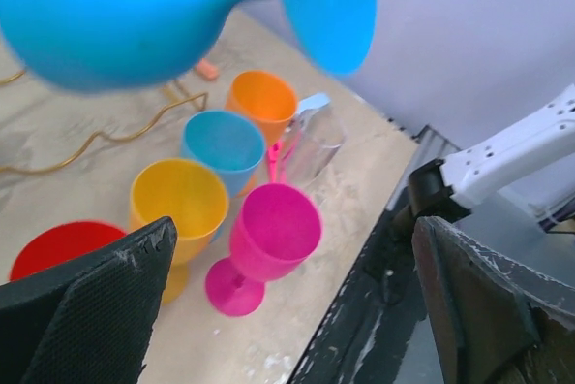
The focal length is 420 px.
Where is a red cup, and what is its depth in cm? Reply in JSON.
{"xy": [77, 238], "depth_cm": 32.1}
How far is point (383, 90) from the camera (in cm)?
86.8
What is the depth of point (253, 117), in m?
0.459
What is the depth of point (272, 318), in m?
0.502
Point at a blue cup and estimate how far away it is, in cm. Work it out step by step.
Pixel: (223, 139)
Endpoints: (191, 118), (255, 170)
Size in the image = sqrt((255 - 191)^2 + (170 - 118)^2) = 82 px
Actual size ≈ 8.6 cm
Distance from the camera = focal length * actual size / size in the image = 420 * 8.6 / 82 = 44.0 cm
